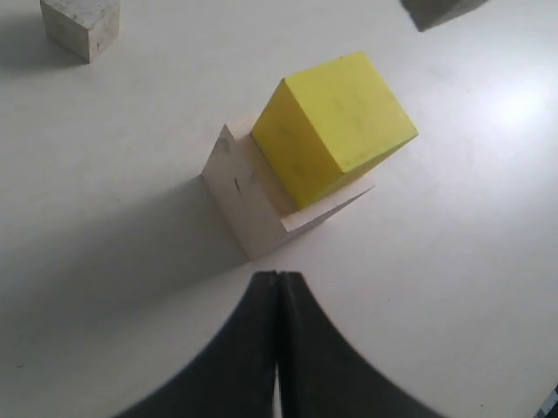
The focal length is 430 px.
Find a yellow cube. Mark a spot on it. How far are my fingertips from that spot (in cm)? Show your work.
Where the fingertips would meet: at (283, 303), depth ≈ 12.0 cm
Yellow cube: at (332, 121), depth ≈ 22.5 cm
Forward = object depth - fingertip depth = 22.5 - 12.0 = 10.5 cm
Right of the fingertips ≈ 2.7 cm
Down from the fingertips ≈ -6.8 cm
Distance = √(forward² + right² + down²) = √(10.5² + 2.7² + (-6.8)²) = 12.8 cm
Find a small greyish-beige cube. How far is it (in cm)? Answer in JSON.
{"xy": [84, 26], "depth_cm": 30.9}
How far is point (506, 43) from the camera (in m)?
0.557
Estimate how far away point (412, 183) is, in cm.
41.2
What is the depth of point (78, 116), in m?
0.323
